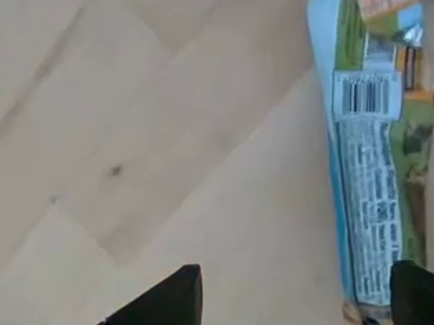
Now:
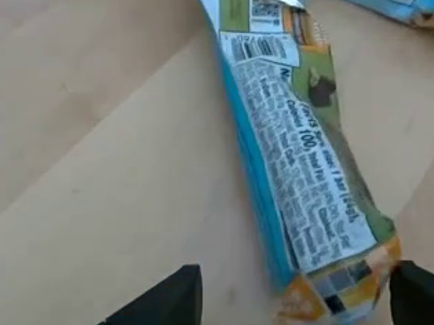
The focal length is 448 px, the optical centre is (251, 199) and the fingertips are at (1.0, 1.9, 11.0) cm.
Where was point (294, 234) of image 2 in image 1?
[357, 276]
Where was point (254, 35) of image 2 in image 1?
[365, 74]
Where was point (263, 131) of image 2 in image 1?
[351, 194]
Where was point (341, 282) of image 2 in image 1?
[379, 316]
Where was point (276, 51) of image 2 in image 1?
[380, 100]
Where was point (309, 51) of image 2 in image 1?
[412, 101]
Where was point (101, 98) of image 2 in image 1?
[238, 125]
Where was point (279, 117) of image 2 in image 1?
[364, 186]
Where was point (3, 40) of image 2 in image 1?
[166, 69]
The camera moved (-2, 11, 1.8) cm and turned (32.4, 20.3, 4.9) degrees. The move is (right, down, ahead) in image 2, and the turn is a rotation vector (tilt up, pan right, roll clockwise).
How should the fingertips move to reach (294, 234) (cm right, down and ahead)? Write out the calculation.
In image 1: (357, 276)
Lens distortion: small
With the camera's turn undone = (357, 276) rotated by (-32.4, -20.3, -4.9) degrees = (220, 593)
Shift in y = 593 - 234 = 359 px
Pixels from centre = 593 - 199 = 394 px
Depth = (focal length * move down - pixels from centre * move ahead) / shift = (448 * 11 - 394 * 1.8) / 359 = (4928 - 709.2) / 359 = 4218.8 / 359 = 11.8 cm
Right of the camera = (x - centre x) * depth / focal length = (294 - 251) * 11.8 / 448 = 1.1 cm
Down from the camera = (y - centre y) * depth / focal length = (234 - 199) * 11.8 / 448 = 0.9 cm
Offset = (right, down, depth) - fingertips = (1.1, 0.9, 11.8) - (1.0, 1.9, 11.0) = (0.1, -1.0, 0.8) cm
Would the fingertips close on that exact spot? maybe
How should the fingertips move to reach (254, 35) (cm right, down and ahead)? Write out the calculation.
In image 1: (365, 74)
Lens distortion: small
With the camera's turn undone = (365, 74) rotated by (-32.4, -20.3, -4.9) degrees = (200, 335)
Shift in y = 335 - 35 = 300 px
Pixels from centre = 335 - 199 = 136 px
Depth = (focal length * move down - pixels from centre * move ahead) / shift = (448 * 11 - 136 * 1.8) / 300 = (4928 - 244.8) / 300 = 4683.2 / 300 = 15.6 cm
Right of the camera = (x - centre x) * depth / focal length = (254 - 251) * 15.6 / 448 = 0.1 cm
Down from the camera = (y - centre y) * depth / focal length = (35 - 199) * 15.6 / 448 = -5.7 cm
Offset = (right, down, depth) - fingertips = (0.1, -5.7, 15.6) - (1.0, 1.9, 11.0) = (-0.9, -7.6, 4.6) cm
Would the fingertips close on that exact spot? no
